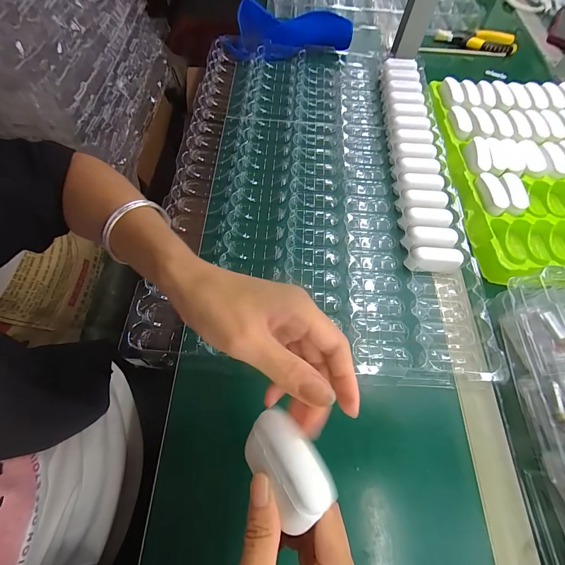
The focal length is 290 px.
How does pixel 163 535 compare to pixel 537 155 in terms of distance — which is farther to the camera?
pixel 537 155

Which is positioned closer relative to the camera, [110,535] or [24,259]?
[110,535]

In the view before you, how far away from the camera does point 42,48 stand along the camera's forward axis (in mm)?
533

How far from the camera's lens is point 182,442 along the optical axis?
11.67 inches

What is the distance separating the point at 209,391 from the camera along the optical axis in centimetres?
31.3

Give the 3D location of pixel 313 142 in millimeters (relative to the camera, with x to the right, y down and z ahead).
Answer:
(49, -221, 452)

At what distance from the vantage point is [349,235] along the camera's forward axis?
378 millimetres

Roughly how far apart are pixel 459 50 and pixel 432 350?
66.5cm

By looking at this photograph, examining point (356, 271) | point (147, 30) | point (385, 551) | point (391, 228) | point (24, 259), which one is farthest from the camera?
point (147, 30)

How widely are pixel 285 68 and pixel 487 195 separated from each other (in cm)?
40.5

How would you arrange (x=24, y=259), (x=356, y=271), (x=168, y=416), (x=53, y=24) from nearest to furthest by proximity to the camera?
(x=168, y=416) → (x=356, y=271) → (x=53, y=24) → (x=24, y=259)

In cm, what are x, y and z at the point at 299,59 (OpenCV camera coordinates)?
(3.1, -39.8, 51.2)

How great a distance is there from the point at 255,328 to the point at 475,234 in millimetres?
366

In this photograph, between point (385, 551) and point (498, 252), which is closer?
point (385, 551)

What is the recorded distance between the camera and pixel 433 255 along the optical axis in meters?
0.34

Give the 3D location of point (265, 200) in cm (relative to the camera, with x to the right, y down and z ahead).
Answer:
(-2.4, -11.5, 39.9)

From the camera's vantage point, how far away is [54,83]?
56.7cm

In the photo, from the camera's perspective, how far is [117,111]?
29.89 inches

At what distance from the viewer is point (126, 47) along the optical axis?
0.77 meters

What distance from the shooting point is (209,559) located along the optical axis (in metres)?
0.25

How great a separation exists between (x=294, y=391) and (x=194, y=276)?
0.09 meters

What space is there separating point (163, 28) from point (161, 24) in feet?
0.04
